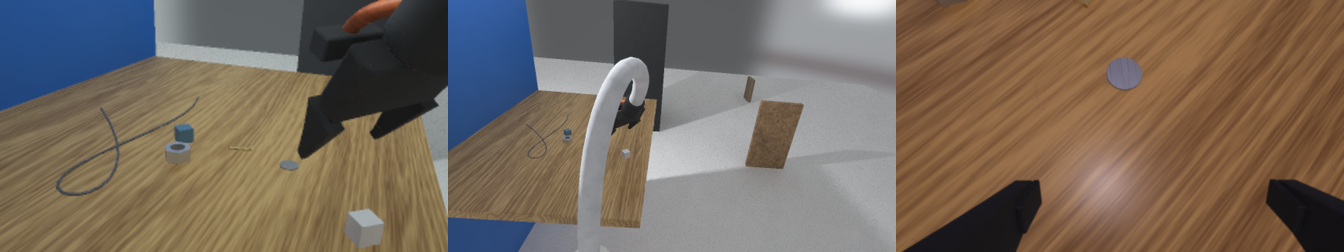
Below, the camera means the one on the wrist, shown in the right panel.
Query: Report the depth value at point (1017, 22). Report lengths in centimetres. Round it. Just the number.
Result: 19
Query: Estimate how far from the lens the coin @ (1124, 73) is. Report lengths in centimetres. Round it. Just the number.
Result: 19
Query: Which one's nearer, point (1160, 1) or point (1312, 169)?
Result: point (1312, 169)
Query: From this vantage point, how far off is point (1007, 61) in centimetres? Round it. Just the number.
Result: 18
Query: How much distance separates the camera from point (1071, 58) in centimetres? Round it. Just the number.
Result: 19
